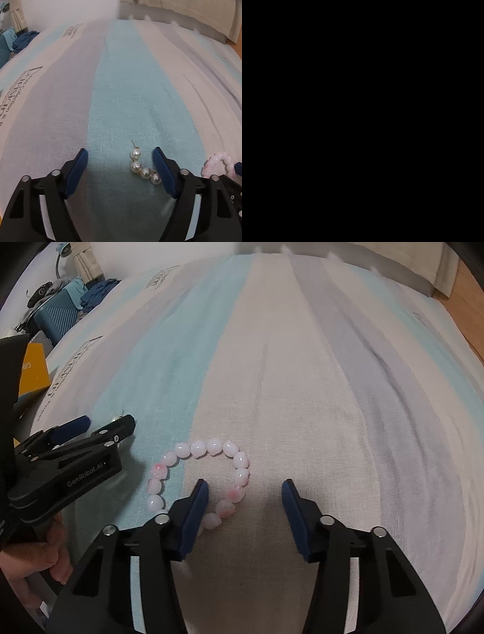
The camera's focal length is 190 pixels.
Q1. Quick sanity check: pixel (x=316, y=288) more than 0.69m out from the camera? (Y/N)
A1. N

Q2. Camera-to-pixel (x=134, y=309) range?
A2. 0.350m or so.

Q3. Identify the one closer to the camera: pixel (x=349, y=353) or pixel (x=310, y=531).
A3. It's pixel (x=310, y=531).

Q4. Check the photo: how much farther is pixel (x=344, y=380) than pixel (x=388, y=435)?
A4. Pixel (x=344, y=380) sits 0.033m further back.

